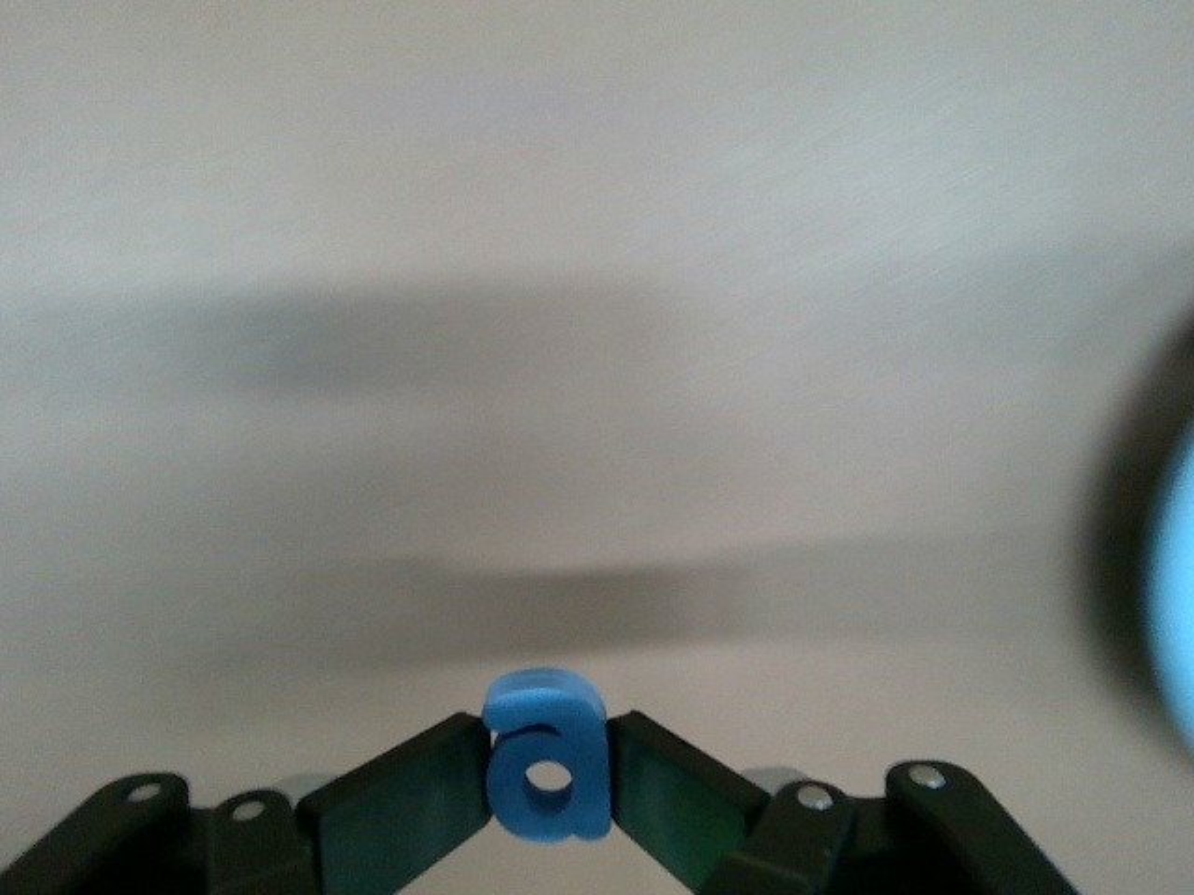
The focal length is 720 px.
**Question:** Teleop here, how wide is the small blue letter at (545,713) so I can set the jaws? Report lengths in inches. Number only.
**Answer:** 0.8

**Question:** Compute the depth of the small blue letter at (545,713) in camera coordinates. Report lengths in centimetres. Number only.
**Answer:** 13.2

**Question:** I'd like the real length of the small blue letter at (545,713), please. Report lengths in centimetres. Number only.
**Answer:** 3.2

